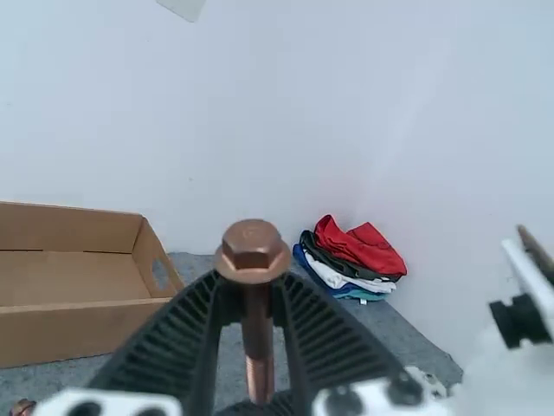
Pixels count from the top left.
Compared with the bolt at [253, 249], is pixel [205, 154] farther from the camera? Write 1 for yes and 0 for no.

1

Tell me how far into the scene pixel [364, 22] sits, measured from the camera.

about 63.5 centimeters

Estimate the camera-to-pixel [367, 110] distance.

about 73.4 centimeters

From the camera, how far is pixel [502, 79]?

about 65.8 centimeters

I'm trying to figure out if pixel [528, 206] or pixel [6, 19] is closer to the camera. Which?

pixel [6, 19]

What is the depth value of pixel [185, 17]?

about 48.2 centimeters

